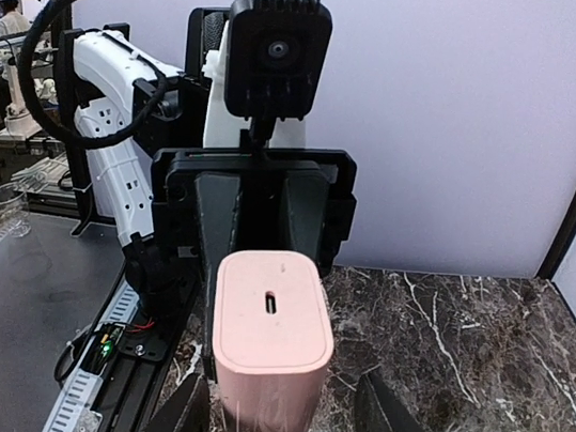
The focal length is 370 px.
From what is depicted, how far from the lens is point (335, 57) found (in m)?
0.517

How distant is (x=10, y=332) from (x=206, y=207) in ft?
1.729

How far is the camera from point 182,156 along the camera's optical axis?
0.162 meters

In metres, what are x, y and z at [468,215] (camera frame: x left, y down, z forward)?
(-0.345, 0.001, 0.643)

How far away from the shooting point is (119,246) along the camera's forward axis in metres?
0.642

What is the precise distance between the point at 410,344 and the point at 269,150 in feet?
1.469

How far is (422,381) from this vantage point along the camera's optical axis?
454mm

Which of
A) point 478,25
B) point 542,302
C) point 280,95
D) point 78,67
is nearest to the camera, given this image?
point 280,95

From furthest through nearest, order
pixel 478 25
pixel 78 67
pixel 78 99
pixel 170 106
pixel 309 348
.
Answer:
pixel 478 25 → pixel 78 99 → pixel 78 67 → pixel 170 106 → pixel 309 348

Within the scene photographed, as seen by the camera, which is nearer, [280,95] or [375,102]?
[280,95]

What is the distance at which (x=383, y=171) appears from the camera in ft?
2.001

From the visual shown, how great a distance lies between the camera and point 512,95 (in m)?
0.517

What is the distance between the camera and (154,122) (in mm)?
260

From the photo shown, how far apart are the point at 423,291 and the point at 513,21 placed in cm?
48.2

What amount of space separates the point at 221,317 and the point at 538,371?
0.595 m

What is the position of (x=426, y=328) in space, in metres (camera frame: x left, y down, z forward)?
(-0.221, 0.180, 0.537)

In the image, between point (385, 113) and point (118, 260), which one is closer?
point (385, 113)

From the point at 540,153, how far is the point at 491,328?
0.331 meters

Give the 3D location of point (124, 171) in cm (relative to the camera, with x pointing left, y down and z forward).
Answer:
(20.5, -5.5, 42.7)

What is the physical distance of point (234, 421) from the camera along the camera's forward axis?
0.288 ft

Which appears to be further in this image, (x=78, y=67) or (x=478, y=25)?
(x=478, y=25)

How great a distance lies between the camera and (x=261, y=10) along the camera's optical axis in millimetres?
108

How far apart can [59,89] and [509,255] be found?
864mm
